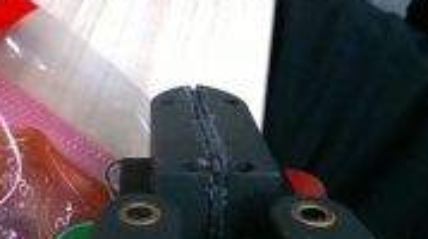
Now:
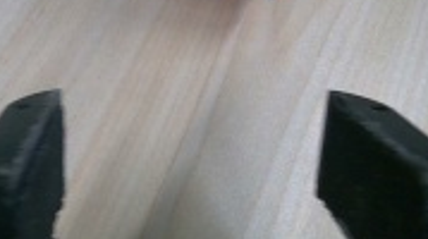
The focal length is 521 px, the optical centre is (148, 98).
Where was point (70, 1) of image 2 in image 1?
out of view
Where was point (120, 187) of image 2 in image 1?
out of view
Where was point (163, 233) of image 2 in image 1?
out of view
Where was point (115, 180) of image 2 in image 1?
out of view
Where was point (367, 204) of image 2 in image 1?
on the gripper
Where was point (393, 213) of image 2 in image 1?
on the gripper
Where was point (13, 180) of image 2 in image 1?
on the gripper
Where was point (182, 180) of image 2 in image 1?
out of view
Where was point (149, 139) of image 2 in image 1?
out of view
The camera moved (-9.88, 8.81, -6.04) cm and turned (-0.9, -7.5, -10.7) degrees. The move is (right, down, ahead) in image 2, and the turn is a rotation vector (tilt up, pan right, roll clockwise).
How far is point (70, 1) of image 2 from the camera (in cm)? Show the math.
Same point in image 1: out of view, so can't triangulate
Estimated depth ≈ 15.0 cm
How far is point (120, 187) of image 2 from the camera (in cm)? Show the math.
Same point in image 1: out of view, so can't triangulate
Estimated depth ≈ 13.4 cm
